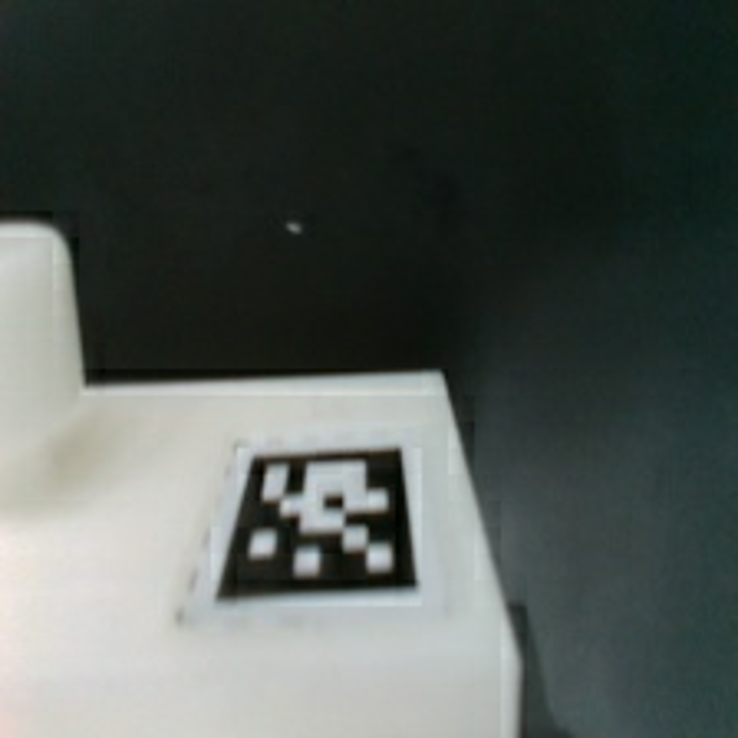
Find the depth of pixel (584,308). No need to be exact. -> That's 10 centimetres.
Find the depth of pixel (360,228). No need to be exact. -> That's 10 centimetres.
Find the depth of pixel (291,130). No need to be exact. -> That's 9 centimetres.
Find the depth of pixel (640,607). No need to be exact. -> That's 11 centimetres.
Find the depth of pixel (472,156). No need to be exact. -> That's 10 centimetres.
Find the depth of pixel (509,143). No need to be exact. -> That's 10 centimetres.
